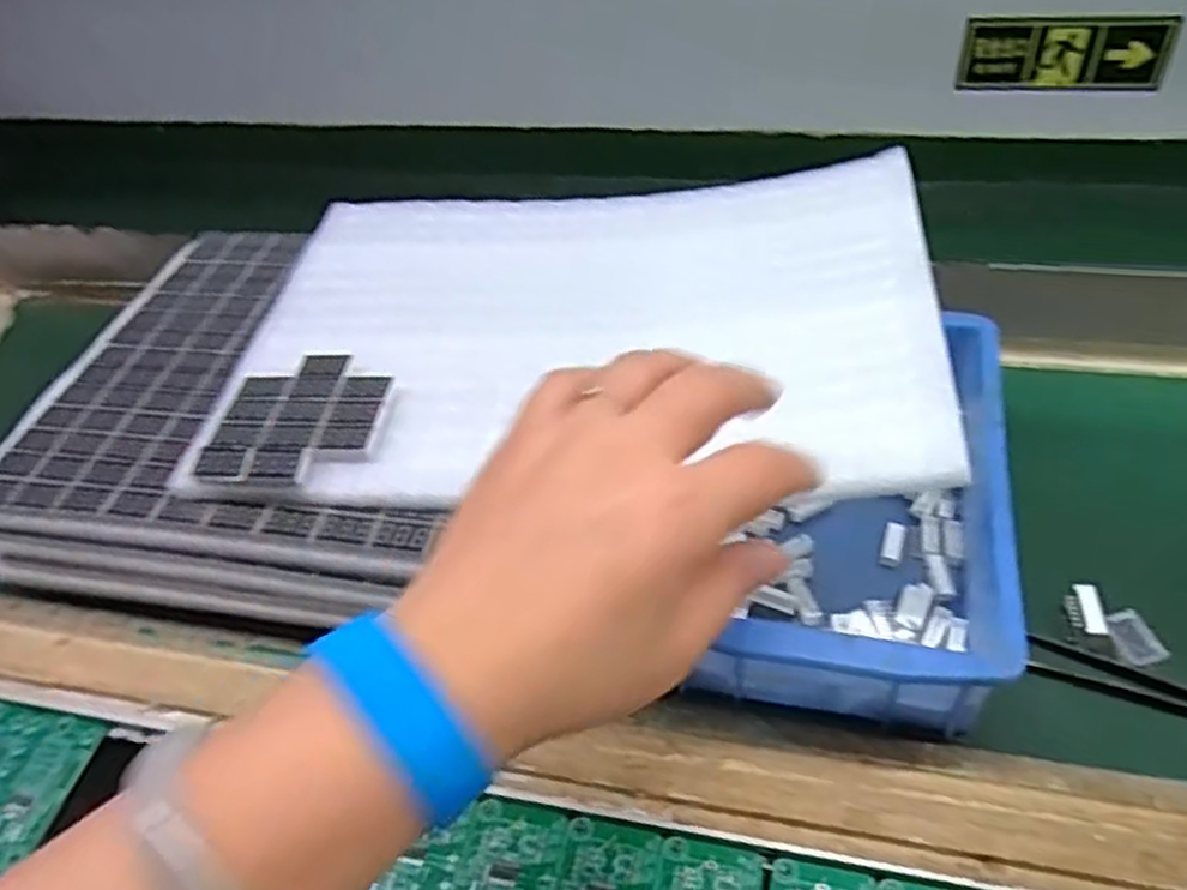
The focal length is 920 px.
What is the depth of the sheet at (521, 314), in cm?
42.3
